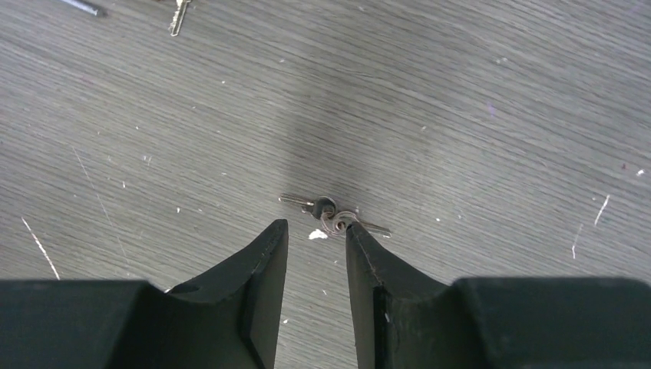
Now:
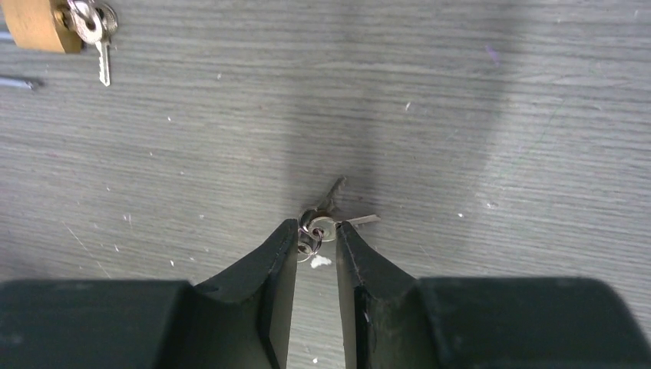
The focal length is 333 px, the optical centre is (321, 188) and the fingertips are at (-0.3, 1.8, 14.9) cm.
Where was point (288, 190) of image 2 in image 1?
[310, 169]
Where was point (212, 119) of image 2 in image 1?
[263, 94]
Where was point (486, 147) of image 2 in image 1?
[469, 173]
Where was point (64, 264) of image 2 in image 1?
[56, 189]
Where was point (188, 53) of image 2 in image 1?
[261, 34]
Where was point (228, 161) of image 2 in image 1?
[265, 132]
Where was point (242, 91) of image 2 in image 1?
[298, 78]
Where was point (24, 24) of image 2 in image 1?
out of view
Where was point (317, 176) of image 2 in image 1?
[340, 164]
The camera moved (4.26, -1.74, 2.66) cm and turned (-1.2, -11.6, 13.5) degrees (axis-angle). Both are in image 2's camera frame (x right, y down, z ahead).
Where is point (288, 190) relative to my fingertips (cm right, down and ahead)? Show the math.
Match in image 1: (310, 169)
Lens distortion: small
With the camera's turn undone = (310, 169) rotated by (1.2, 11.6, -13.5) degrees = (372, 157)
Shift in x = 372 - 288 = 84 px
Pixels from centre = 372 - 321 = 51 px
Depth = (focal length * move right - pixels from centre * move ahead) / shift = (333 * 4.26 - 51 * 2.66) / 84 = (1418.58 - 135.66) / 84 = 1282.92 / 84 = 15.3 cm
Right of the camera = (x - centre x) * depth / focal length = (288 - 321) * 15.3 / 333 = -1.5 cm
Down from the camera = (y - centre y) * depth / focal length = (190 - 188) * 15.3 / 333 = 0.1 cm
Offset = (right, down, depth) - fingertips = (-1.5, 0.1, 15.3) - (-0.3, 1.8, 14.9) = (-1.2, -1.7, 0.4) cm
Would closing now pinch that exact spot? maybe
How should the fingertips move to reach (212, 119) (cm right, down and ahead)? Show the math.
Match in image 1: (263, 94)
Lens distortion: small
With the camera's turn undone = (263, 94) rotated by (1.2, 11.6, -13.5) degrees = (309, 97)
Shift in x = 309 - 212 = 97 px
Pixels from centre = 309 - 321 = -12 px
Depth = (focal length * move right - pixels from centre * move ahead) / shift = (333 * 4.26 - (-12) * 2.66) / 97 = (1418.58 - (-31.92)) / 97 = 1450.5 / 97 = 15.0 cm
Right of the camera = (x - centre x) * depth / focal length = (212 - 321) * 15.0 / 333 = -4.9 cm
Down from the camera = (y - centre y) * depth / focal length = (119 - 188) * 15.0 / 333 = -3.1 cm
Offset = (right, down, depth) - fingertips = (-4.9, -3.1, 15.0) - (-0.3, 1.8, 14.9) = (-4.6, -4.9, 0.1) cm
Would closing now pinch that exact spot? no
